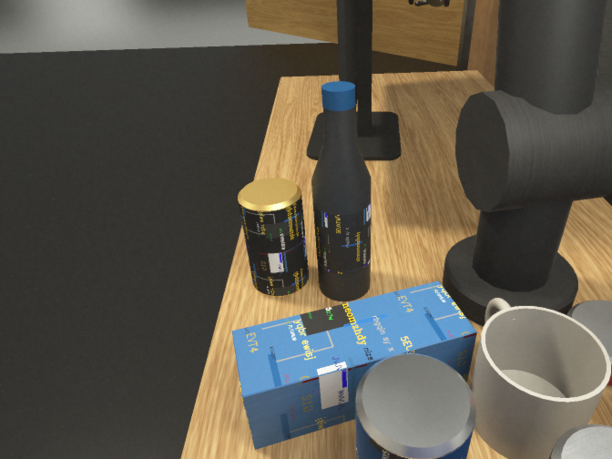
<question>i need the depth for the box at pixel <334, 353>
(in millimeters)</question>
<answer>360 millimeters</answer>
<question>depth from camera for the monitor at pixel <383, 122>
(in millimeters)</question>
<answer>908 millimeters</answer>
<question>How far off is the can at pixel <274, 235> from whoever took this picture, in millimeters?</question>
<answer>470 millimeters</answer>
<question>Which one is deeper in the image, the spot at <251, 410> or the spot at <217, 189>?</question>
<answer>The spot at <217, 189></answer>
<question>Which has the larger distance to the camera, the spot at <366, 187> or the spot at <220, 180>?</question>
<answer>The spot at <220, 180></answer>
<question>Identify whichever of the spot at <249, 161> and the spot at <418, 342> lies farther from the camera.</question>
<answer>The spot at <249, 161></answer>
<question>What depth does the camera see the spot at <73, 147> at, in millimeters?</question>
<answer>2653 millimeters</answer>
